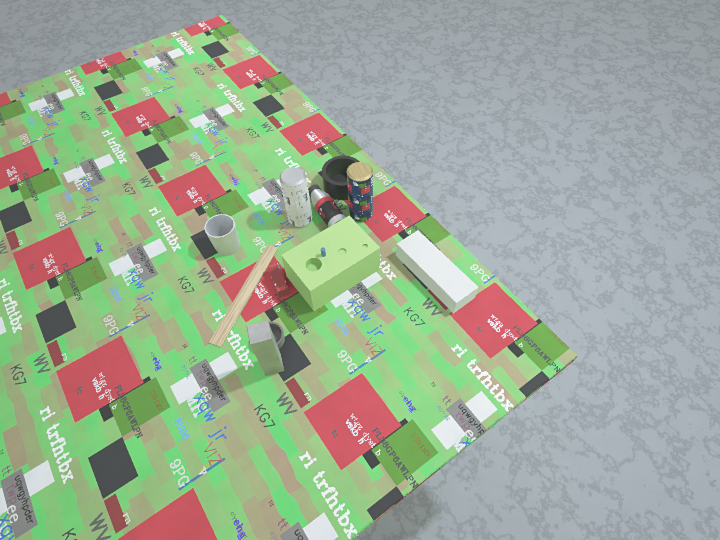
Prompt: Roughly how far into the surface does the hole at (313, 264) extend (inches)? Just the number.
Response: 0.7

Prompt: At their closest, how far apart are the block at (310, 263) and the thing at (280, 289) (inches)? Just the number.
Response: 0.3

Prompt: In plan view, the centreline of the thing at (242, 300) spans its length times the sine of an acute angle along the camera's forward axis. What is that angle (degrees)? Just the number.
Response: 70

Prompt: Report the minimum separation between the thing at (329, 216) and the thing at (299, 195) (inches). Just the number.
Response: 0.3

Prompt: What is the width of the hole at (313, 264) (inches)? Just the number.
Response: 1.2

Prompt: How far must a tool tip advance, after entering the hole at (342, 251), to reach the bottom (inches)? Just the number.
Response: 0.2

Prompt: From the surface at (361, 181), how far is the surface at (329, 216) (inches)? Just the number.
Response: 4.5

